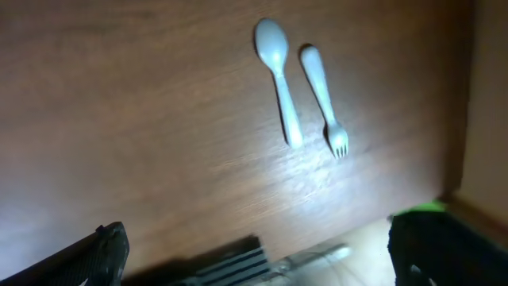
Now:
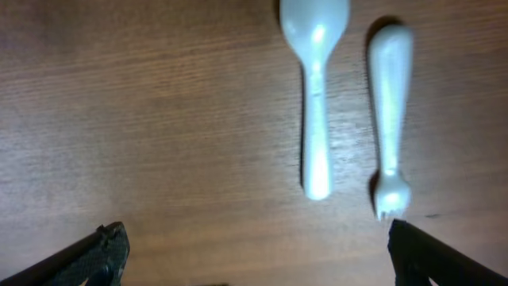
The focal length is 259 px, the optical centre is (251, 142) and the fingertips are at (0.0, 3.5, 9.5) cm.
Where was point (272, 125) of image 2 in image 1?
[262, 107]
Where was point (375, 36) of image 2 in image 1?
[302, 53]
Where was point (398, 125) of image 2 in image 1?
[326, 93]
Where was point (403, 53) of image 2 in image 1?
[316, 58]
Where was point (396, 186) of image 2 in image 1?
[338, 130]
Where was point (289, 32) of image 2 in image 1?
[262, 56]
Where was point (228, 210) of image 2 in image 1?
[247, 168]
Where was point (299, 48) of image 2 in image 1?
[268, 63]
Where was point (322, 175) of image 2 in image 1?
[297, 133]
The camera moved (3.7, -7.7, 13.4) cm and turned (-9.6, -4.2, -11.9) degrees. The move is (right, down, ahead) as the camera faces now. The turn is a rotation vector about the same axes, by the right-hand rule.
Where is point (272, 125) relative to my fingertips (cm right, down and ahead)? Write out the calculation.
Match in image 1: (262, 107)
Lens distortion: small
Corrected for the turn = (262, 107) rotated by (9.6, 4.2, 11.9) degrees = (294, 66)
Parallax in y = 66 - 125 = -59 px
Pixels from centre = 66 - 142 = -76 px
Depth = (focal length * move down - pixels from centre * move ahead) / parallax = (259 * (-7.7) - (-76) * 13.4) / (-59) = (-1994.3 - (-1018.4)) / (-59) = -975.9 / (-59) = 16.5 cm
Right of the camera = (x - centre x) * depth / focal length = (272 - 251) * 16.5 / 259 = 1.3 cm
Down from the camera = (y - centre y) * depth / focal length = (125 - 142) * 16.5 / 259 = -1.1 cm
From the fingertips = (right, down, depth) - fingertips = (1.3, -1.1, 16.5) - (0.0, 3.5, 9.5) = (1.3, -4.6, 7.0) cm
If I closed now, would that point be between the fingertips? no
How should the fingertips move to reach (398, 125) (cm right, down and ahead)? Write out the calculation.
Match in image 1: (326, 93)
Lens distortion: small
Corrected for the turn = (326, 93) rotated by (9.6, 4.2, 11.9) degrees = (365, 65)
Parallax in y = 65 - 125 = -60 px
Pixels from centre = 65 - 142 = -77 px
Depth = (focal length * move down - pixels from centre * move ahead) / parallax = (259 * (-7.7) - (-77) * 13.4) / (-60) = (-1994.3 - (-1031.8)) / (-60) = -962.5 / (-60) = 16.0 cm
Right of the camera = (x - centre x) * depth / focal length = (398 - 251) * 16.0 / 259 = 9.1 cm
Down from the camera = (y - centre y) * depth / focal length = (125 - 142) * 16.0 / 259 = -1.1 cm
From the fingertips = (right, down, depth) - fingertips = (9.1, -1.1, 16.0) - (0.0, 3.5, 9.5) = (9.1, -4.6, 6.5) cm
If I closed now, would that point be between the fingertips? no
